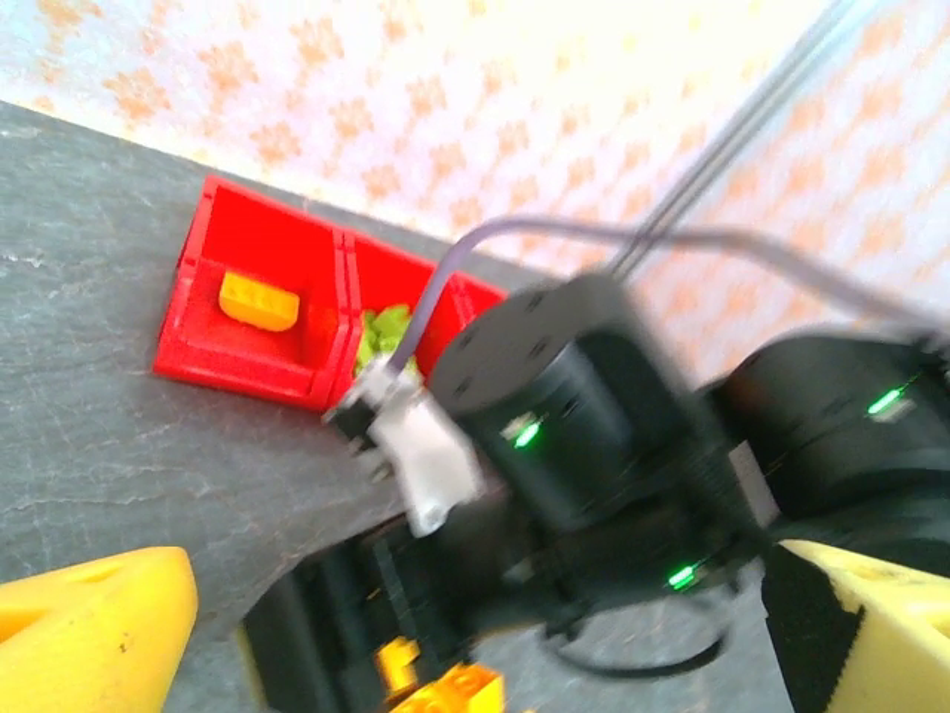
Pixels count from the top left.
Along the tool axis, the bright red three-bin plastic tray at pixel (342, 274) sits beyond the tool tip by 0.395 metres.
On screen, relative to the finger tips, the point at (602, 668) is lower.
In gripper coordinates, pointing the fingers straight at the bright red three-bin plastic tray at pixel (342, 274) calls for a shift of 0.111 metres to the left and 0.076 metres down.
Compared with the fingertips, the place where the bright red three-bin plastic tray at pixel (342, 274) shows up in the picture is higher.
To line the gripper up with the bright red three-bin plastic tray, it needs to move 0.111 metres to the left.
